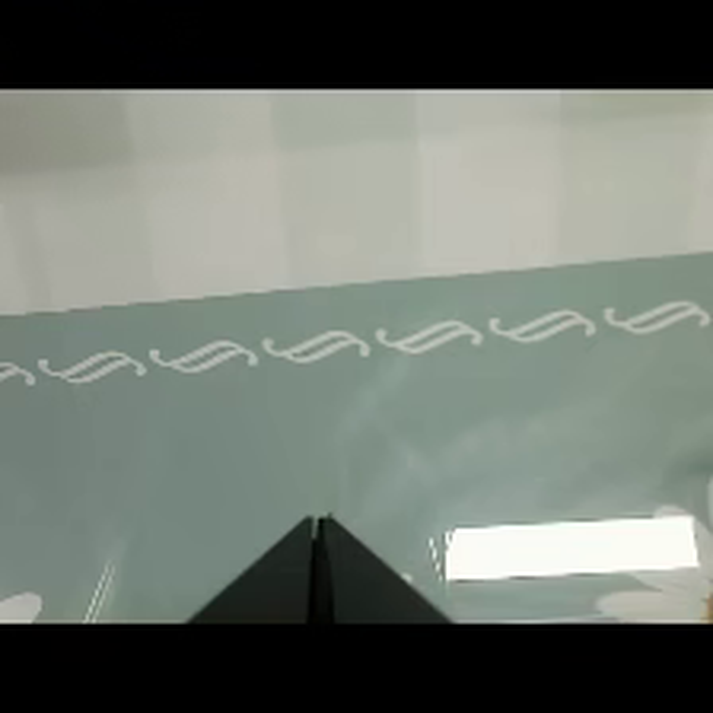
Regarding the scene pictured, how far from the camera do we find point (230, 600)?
141 millimetres

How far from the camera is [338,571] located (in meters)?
0.157

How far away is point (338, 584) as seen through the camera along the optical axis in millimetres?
152

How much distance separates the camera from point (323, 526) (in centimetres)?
18.9

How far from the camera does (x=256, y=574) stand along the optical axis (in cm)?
15.3

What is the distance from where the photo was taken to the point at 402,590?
146 millimetres

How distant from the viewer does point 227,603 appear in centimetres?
13.9

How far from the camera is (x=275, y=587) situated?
14.7 cm
